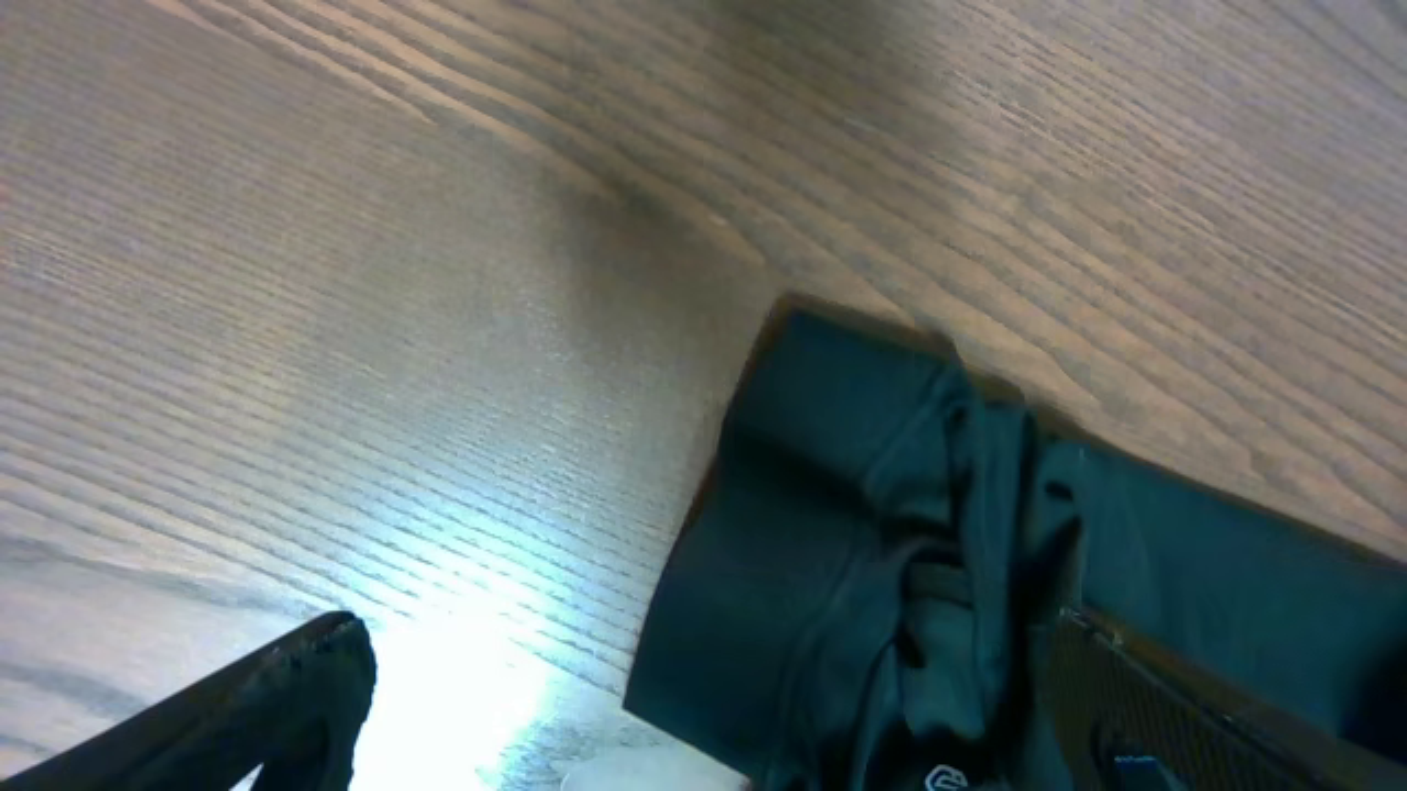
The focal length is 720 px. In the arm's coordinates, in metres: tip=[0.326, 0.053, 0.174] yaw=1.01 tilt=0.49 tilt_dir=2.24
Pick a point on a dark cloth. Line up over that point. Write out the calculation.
Dark cloth: pixel (906, 526)
Where the gripper would land: (622, 484)
Offset right in the picture ≈ 0.110 m
Offset up in the picture ≈ -0.016 m
Picture right, in the arm's axes = (cos(yaw), sin(yaw)) = (cos(1.01), sin(1.01)) = (0.532, 0.847)
Picture up, in the arm's axes = (-sin(yaw), cos(yaw)) = (-0.847, 0.532)
Move = offset right × picture right + offset up × picture up = 0.110 × (0.532, 0.847) + (-0.016) × (-0.847, 0.532) = (0.072, 0.085) m
Goal = tip + move = (0.326, 0.053) + (0.072, 0.085) = (0.398, 0.138) m
Distance to move = √(0.072² + 0.085²) = 0.111 m
Lined up before moving (within 0.02 m)? 0.111 ≥ 0.02, so no
